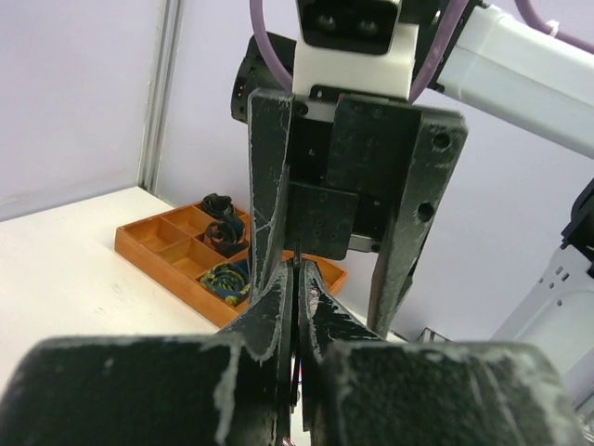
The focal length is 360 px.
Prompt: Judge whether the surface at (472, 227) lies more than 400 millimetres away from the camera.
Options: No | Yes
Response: Yes

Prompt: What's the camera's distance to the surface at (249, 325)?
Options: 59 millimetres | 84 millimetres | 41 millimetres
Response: 84 millimetres

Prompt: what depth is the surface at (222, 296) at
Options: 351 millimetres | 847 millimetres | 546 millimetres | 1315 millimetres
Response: 546 millimetres

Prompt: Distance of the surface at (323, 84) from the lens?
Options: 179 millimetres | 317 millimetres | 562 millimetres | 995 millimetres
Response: 179 millimetres

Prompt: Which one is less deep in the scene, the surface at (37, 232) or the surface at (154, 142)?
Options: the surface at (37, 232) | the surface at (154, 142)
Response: the surface at (37, 232)

